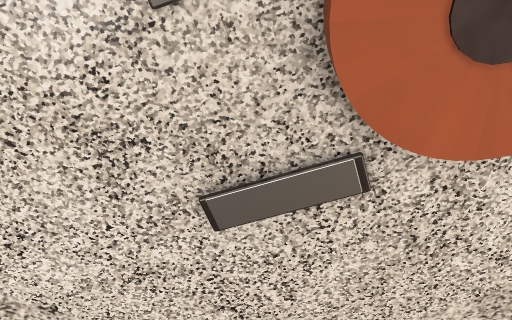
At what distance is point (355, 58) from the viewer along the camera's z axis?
36.8 cm

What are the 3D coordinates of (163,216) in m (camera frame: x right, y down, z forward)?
(-0.103, 0.063, 0.502)

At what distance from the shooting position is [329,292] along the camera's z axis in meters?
0.573

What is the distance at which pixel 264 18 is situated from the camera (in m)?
0.384

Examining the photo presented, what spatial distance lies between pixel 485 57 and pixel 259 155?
22.1 cm

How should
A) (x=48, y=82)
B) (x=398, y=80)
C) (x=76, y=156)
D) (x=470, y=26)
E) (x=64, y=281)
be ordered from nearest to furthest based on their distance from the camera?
(x=470, y=26)
(x=398, y=80)
(x=48, y=82)
(x=76, y=156)
(x=64, y=281)

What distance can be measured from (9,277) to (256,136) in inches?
14.26

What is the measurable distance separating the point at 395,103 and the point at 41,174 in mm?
360

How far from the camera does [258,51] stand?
40.0cm

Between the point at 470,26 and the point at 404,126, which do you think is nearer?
the point at 470,26

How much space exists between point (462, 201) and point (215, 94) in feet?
0.970

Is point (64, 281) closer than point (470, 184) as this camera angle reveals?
No

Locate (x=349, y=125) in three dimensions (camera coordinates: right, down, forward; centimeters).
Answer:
(9.2, -3.4, 44.2)

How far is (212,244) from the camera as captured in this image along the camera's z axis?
1.725ft

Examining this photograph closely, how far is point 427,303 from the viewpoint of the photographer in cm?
58.6

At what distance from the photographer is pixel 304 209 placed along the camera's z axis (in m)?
0.499

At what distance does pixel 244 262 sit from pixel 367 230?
151 millimetres

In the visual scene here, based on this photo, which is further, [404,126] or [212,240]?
[212,240]

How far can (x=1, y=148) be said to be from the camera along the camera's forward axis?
452 millimetres

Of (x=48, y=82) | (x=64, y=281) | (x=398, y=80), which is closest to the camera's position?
(x=398, y=80)

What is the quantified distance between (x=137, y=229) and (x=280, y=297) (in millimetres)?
204

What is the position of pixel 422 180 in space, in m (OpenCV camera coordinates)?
(0.178, 0.022, 0.479)

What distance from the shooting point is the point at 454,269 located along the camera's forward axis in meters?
0.553
